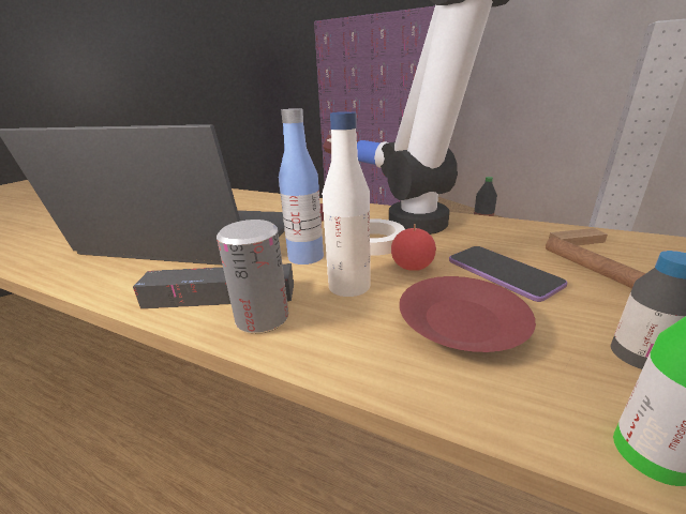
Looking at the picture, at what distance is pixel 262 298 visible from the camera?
15.40 inches

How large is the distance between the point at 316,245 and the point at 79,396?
1.55 m

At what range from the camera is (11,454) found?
1.27m

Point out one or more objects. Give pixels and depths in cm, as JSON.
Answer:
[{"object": "laptop", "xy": [133, 189], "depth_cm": 52.1}, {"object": "bottle", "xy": [652, 308], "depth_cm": 32.0}, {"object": "block", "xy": [581, 236], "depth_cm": 58.9}, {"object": "phone", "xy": [509, 273], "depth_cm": 50.2}]

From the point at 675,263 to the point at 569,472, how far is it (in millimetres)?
201

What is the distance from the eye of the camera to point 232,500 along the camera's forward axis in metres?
1.10

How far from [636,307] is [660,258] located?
0.05 meters

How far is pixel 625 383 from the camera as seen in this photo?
32.8 cm

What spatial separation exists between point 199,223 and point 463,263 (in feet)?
1.33

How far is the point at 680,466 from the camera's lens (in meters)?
0.24

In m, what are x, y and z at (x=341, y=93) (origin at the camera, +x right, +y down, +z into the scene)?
(-0.010, -1.005, 2.160)

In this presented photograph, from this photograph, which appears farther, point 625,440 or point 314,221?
point 314,221

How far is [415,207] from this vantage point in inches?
25.91

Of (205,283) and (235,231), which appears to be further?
(205,283)

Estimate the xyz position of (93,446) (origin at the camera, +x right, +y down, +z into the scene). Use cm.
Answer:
(-91.3, 69.3, 128.7)

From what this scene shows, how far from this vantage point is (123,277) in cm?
55.3

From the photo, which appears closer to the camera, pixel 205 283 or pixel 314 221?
pixel 205 283

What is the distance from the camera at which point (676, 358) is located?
220 millimetres
